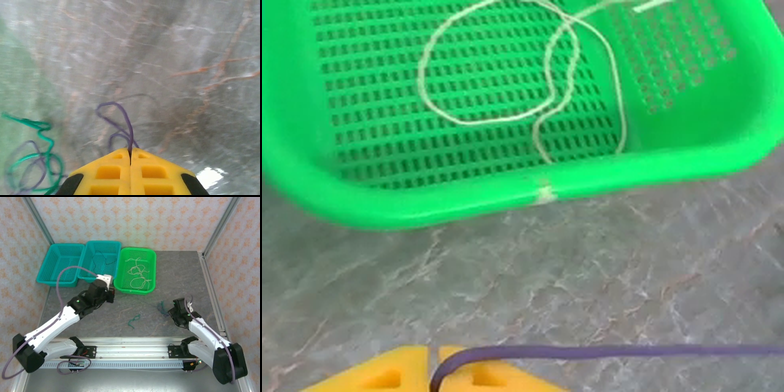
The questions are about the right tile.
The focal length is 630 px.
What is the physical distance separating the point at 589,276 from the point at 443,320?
0.085 metres

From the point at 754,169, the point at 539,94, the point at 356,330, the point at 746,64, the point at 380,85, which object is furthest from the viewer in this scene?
the point at 754,169

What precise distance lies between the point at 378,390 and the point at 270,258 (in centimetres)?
25.2

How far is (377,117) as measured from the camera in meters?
0.346

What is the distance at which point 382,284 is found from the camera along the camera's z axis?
317 millimetres

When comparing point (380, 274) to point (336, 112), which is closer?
point (380, 274)

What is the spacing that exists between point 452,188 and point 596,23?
220mm

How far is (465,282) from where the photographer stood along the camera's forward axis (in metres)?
0.331

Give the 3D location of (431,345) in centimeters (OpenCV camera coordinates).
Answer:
(-4.6, 7.4, 31.3)

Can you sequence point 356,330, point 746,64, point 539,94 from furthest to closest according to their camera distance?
point 539,94 > point 746,64 > point 356,330

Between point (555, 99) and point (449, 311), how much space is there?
0.475 ft

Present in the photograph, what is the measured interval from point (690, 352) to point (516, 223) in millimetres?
112

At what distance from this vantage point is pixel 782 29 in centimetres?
48.0

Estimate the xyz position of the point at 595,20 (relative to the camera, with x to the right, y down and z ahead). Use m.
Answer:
(0.047, -0.116, 0.418)

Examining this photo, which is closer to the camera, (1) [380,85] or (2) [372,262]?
(2) [372,262]

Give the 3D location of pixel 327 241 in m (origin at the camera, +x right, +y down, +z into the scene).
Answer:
(-0.101, 0.024, 0.317)

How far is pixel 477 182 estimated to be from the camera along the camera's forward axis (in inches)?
9.74

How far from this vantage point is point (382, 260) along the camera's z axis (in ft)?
1.055

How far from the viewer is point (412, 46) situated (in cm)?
37.1

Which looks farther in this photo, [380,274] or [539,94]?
[539,94]

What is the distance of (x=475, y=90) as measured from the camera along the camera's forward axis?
1.220ft

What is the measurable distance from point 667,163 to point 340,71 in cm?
19.2

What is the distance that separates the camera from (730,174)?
41.1 centimetres
